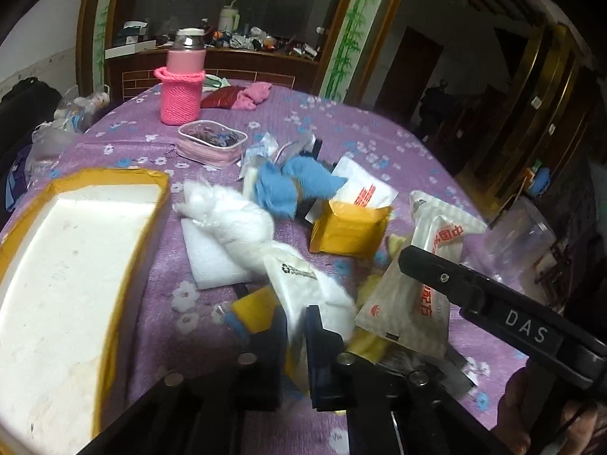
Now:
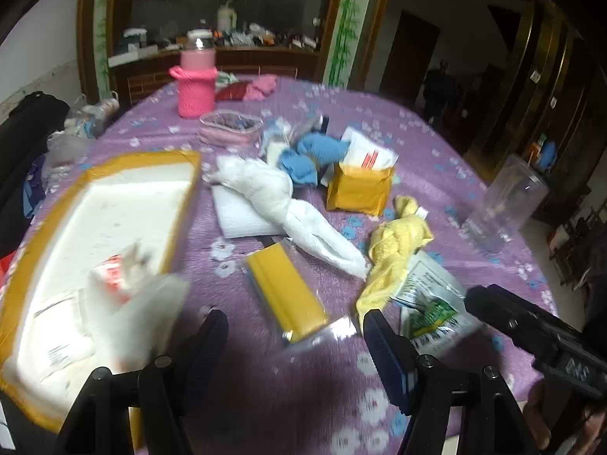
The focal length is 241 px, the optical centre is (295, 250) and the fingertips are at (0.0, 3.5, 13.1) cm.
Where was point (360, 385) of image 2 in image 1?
out of view
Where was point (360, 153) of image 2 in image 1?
[355, 187]
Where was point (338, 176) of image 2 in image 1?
[327, 217]
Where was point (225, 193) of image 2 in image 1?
[193, 229]
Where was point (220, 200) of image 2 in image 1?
[187, 236]
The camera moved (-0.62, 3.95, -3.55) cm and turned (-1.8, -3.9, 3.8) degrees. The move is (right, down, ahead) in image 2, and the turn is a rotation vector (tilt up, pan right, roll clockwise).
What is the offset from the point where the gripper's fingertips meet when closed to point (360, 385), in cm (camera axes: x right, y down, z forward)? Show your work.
Match in image 1: out of view, so can't triangulate
Depth ~ 15.5 cm
Right of the camera ~ 4.9 cm
Down from the camera ~ 10.1 cm
From the fingertips = (right, down, depth) - fingertips = (4.9, 10.1, 15.5) - (0.0, 3.5, 13.1) = (4.9, 6.6, 2.4) cm
Between the fingers? no
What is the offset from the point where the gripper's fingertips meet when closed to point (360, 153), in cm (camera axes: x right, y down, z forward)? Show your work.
Match in image 1: (355, 187)
Lens distortion: too large to triangulate
Depth ~ 25.7 cm
Right of the camera ~ 7.6 cm
Down from the camera ~ -11.4 cm
From the fingertips = (right, down, depth) - fingertips = (7.6, -11.4, 25.7) - (0.0, 3.5, 13.1) = (7.6, -14.9, 12.6) cm
Between the fingers? no
